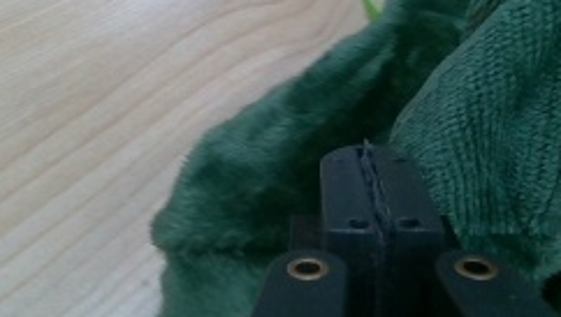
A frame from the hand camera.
| depth order the point at x=239, y=139 vs the point at x=52, y=225 - farther | the point at x=52, y=225 |
| depth reading for the point at x=172, y=264 | 10.7 cm |
| distance camera to the point at x=40, y=301 | 15.9 cm |
| which nearer the point at x=24, y=52 vs the point at x=121, y=216 | the point at x=121, y=216 |
| spatial distance the point at x=121, y=216 to the point at x=40, y=301 | 3.5 cm |
| sensor-to-point at x=223, y=1 distance | 22.7 cm |
| direct distance the point at x=223, y=1–the point at x=239, y=139 | 12.6 cm |
